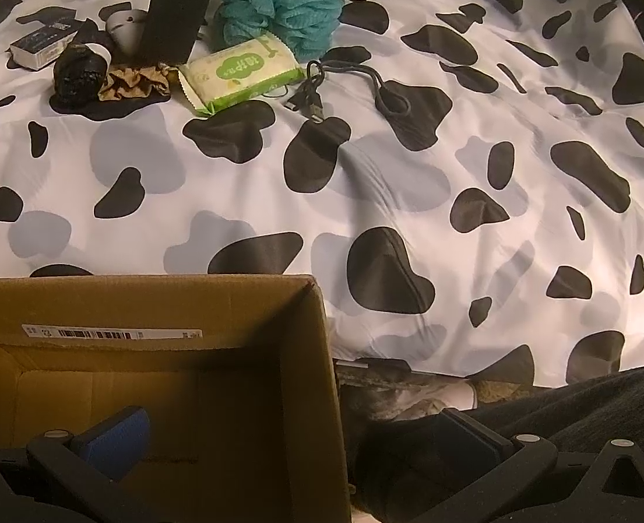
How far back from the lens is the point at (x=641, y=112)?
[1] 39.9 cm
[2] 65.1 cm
1
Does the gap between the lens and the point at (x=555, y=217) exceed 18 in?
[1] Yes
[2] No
2
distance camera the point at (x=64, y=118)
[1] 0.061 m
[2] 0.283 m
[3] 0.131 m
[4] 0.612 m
2
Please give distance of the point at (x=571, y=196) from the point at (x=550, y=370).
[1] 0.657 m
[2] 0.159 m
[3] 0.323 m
2
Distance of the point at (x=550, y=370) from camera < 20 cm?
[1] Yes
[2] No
2
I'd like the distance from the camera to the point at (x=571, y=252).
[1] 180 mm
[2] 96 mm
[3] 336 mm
3
